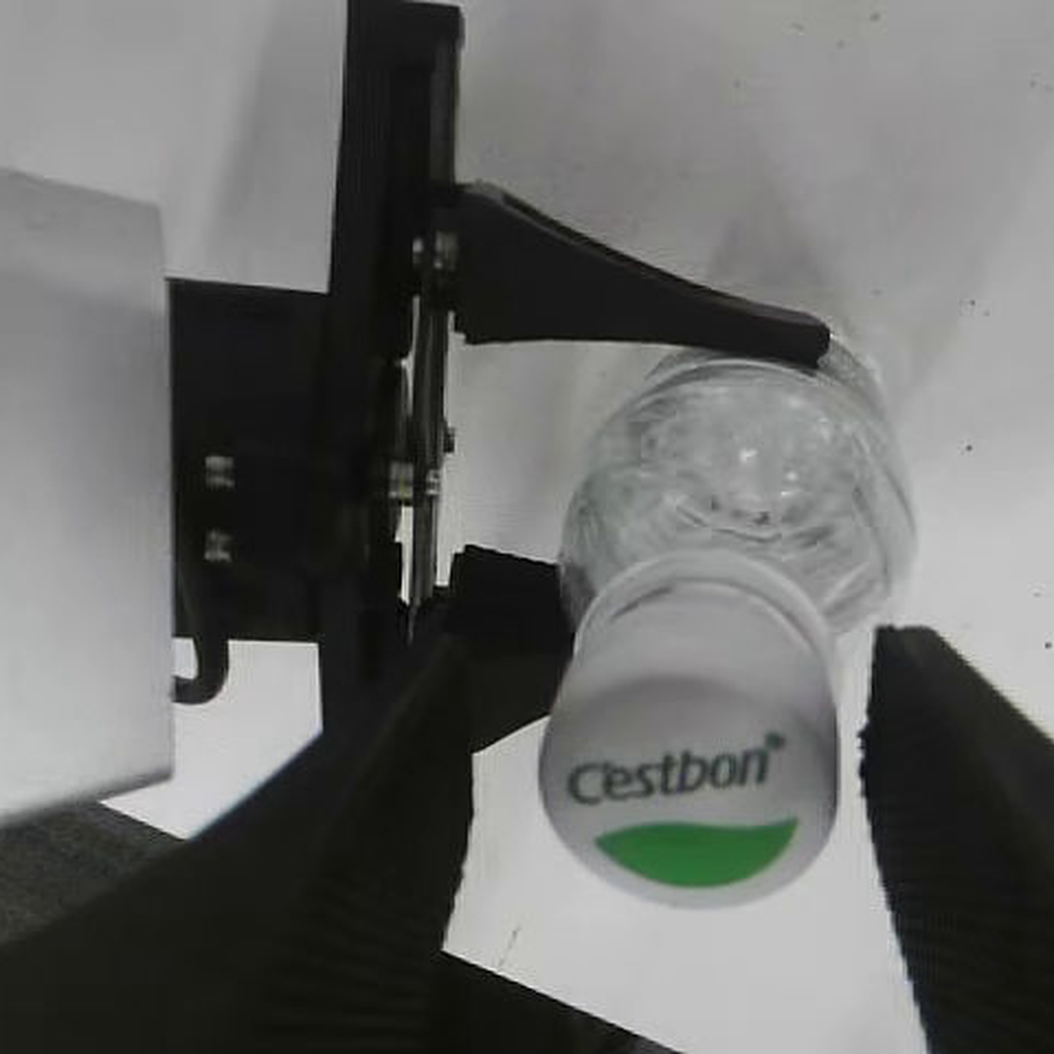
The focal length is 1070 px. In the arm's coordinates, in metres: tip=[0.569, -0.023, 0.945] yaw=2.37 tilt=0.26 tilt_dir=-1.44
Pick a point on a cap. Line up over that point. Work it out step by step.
Cap: pixel (688, 749)
Spot straight below the gripper: (671, 712)
Gap right in the picture ≈ 0.004 m
Gap up in the picture ≈ 0.004 m
Picture right, in the arm's axes = (cos(yaw), sin(yaw)) = (cos(2.37), sin(2.37)) = (-0.717, 0.697)
Picture up, in the arm's axes = (-sin(yaw), cos(yaw)) = (-0.697, -0.717)
Move = gap right × picture right + gap up × picture up = 0.004 × (-0.717, 0.697) + 0.004 × (-0.697, -0.717) = (-0.006, 0.000) m
Goal = tip + move = (0.569, -0.023) + (-0.006, 0.000) = (0.563, -0.023) m
Distance to move = √((-0.006)² + 0.000²) = 0.006 m
Lined up already (within 0.02 m)? 0.006 < 0.02, so yes
